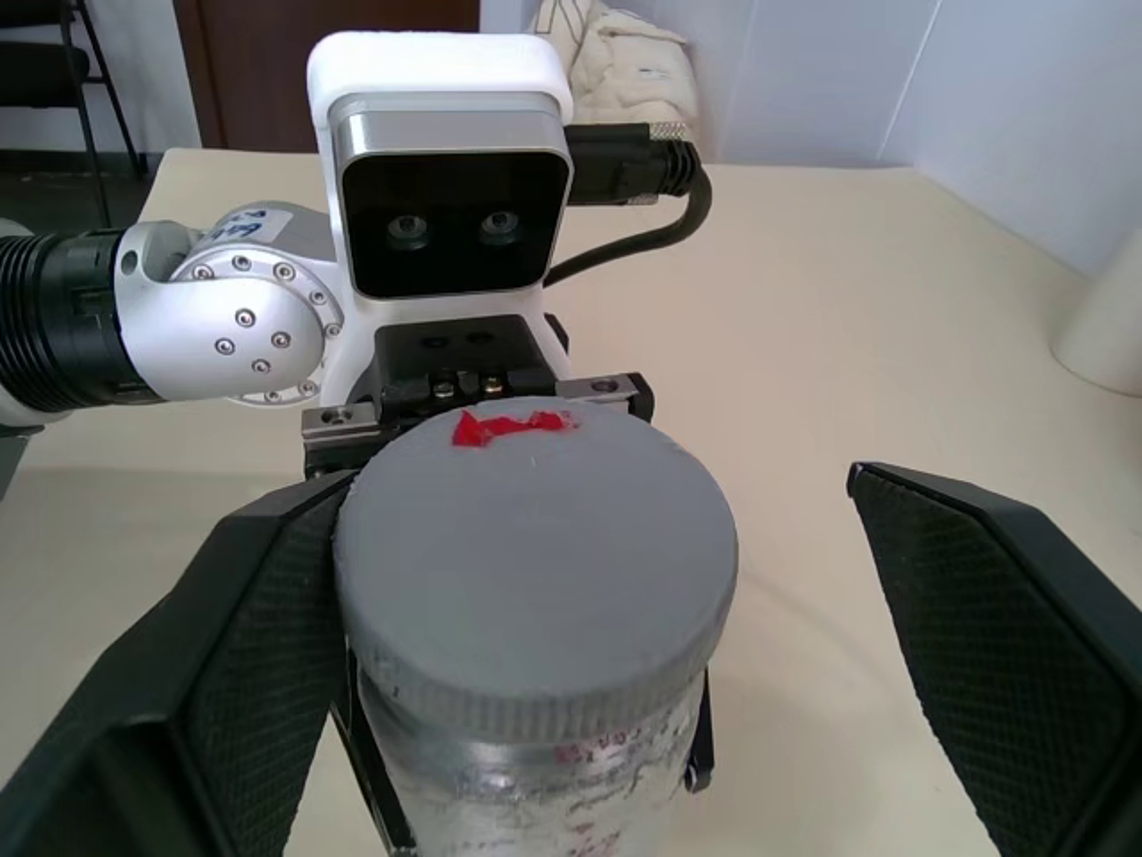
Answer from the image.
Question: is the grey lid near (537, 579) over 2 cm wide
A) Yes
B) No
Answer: A

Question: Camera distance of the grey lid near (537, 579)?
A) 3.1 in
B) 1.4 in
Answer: A

